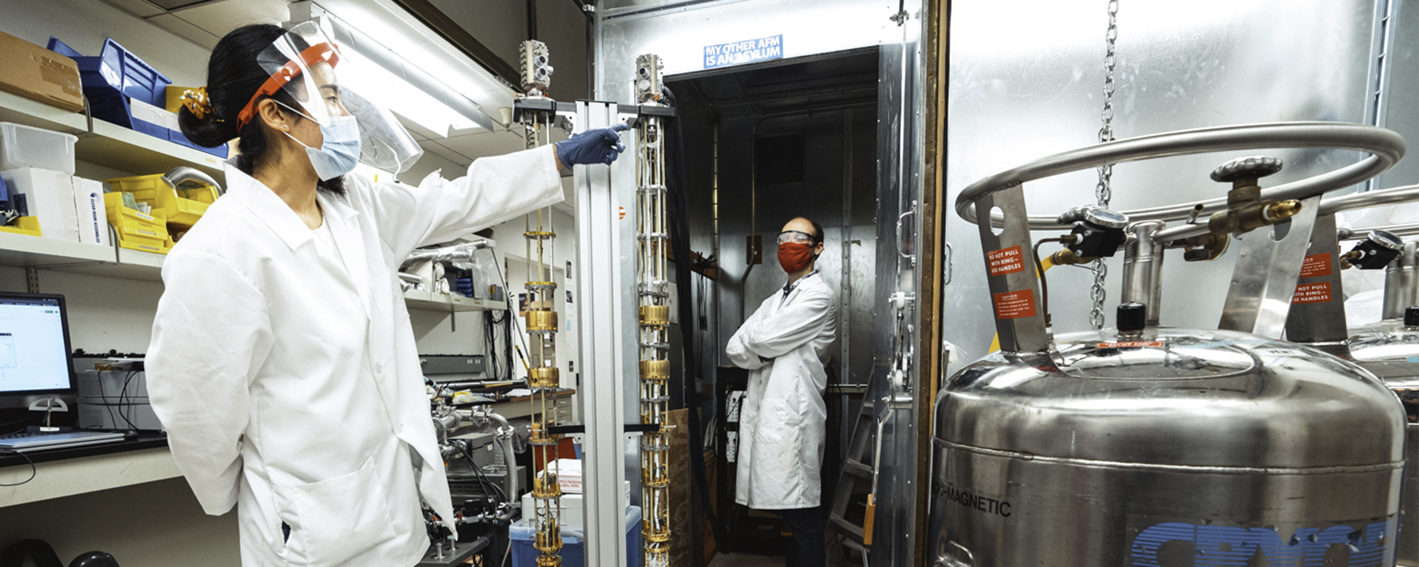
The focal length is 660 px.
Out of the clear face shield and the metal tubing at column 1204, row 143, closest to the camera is the metal tubing.
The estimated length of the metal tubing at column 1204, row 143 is 18.9 inches.
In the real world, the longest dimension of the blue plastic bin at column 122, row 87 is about 18.1 inches.
